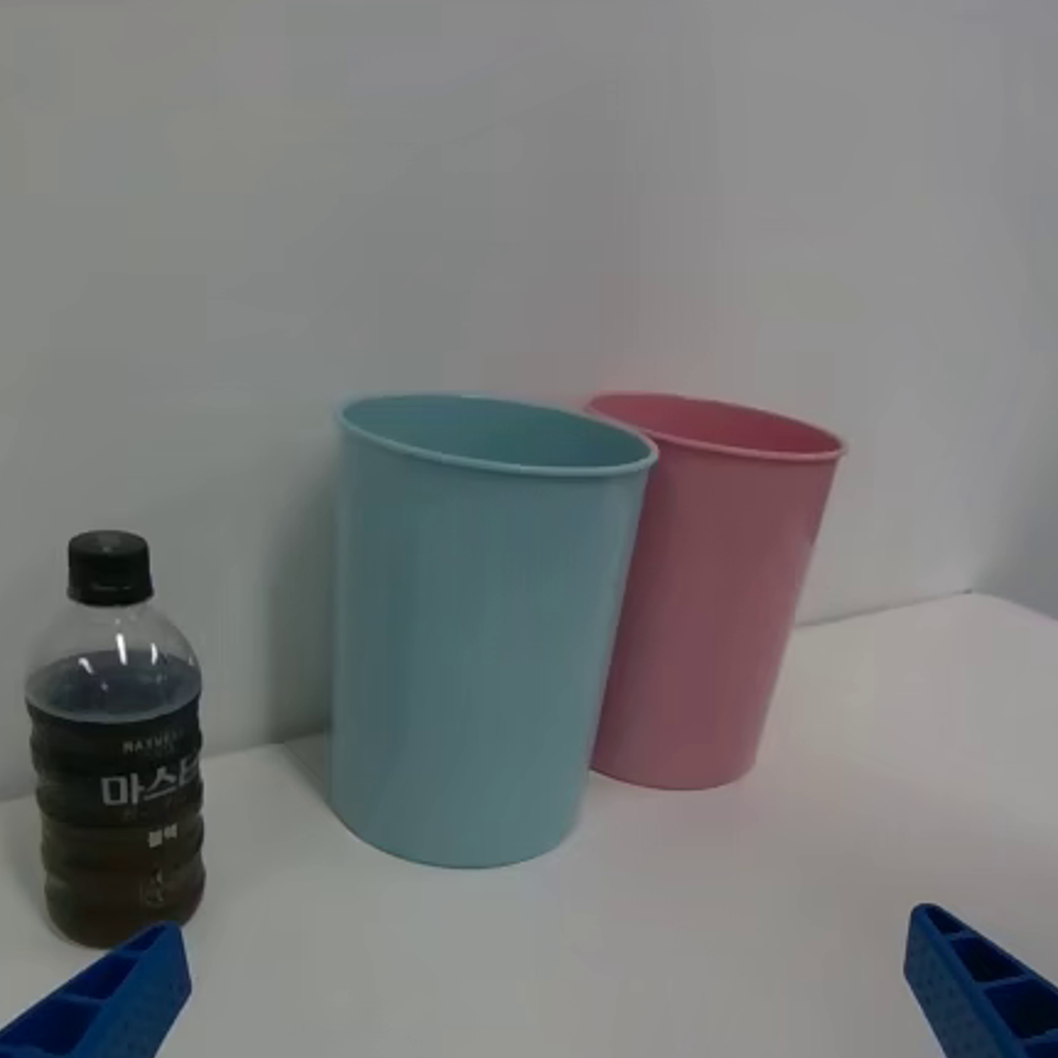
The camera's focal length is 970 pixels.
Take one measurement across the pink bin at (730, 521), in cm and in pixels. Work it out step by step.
Real span ~ 26.2 cm
Edges: (716, 401), (716, 784)
Apparent span = 784 - 401 = 383 px
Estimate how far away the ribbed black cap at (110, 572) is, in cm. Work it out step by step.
Real span ~ 3.0 cm
Edges: (110, 531), (110, 605)
Apparent span = 605 - 531 = 74 px
Depth = focal length * real span / apparent span = 970 * 3.0 / 74 = 39.3 cm
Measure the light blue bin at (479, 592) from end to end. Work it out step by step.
Real span ~ 26.4 cm
Edges: (486, 866), (497, 402)
Apparent span = sqrt((497 - 486)**2 + (866 - 402)**2) = 464 px
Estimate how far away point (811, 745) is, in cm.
69.7
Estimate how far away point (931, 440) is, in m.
0.906
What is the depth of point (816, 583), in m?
0.899
